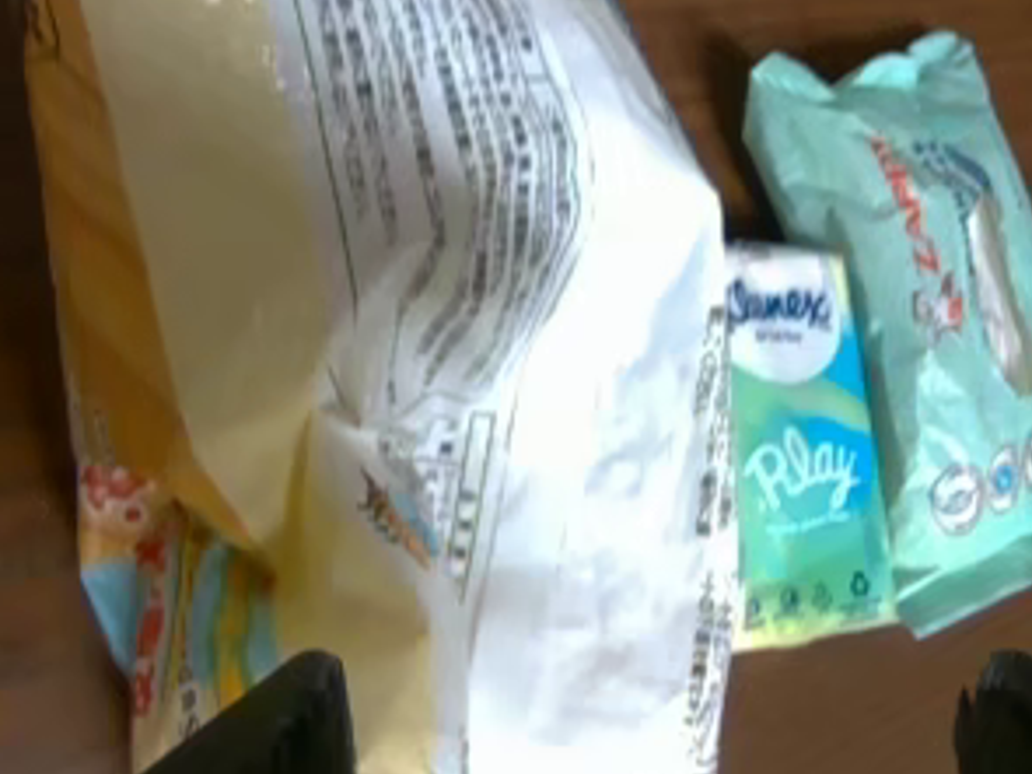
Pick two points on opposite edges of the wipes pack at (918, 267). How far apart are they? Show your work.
Physical span ≈ 11.7 cm
Edge pixels: (857, 71), (1020, 589)
Apparent span = √((1020 − 857)² + (589 − 71)²) = 543 px
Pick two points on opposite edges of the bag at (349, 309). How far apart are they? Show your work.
Physical span ≈ 8.9 cm
Edge pixels: (64, 346), (724, 262)
Apparent span = √((724 − 64)² + (346 − 262)²) = 665 px
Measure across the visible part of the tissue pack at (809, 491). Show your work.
Physical span ≈ 7.2 cm
Edge pixels: (800, 251), (816, 639)
Apparent span = √((816 − 800)² + (639 − 251)²) = 388 px
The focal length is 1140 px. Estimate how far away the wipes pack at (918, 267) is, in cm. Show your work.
Distance from the camera = focal length × physical span / apparent span = 1140 × 11.7 / 543 = 24.6 cm
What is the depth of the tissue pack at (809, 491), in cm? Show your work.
Distance from the camera = focal length × physical span / apparent span = 1140 × 7.2 / 388 = 21.2 cm
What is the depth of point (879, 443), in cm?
22.4
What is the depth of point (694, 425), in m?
0.170
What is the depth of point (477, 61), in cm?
14.0
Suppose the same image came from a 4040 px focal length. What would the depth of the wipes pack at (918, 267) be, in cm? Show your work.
Distance from the camera = focal length × physical span / apparent span = 4040 × 11.7 / 543 = 87.0 cm
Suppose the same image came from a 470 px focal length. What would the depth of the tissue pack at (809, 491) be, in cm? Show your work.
Distance from the camera = focal length × physical span / apparent span = 470 × 7.2 / 388 = 8.7 cm
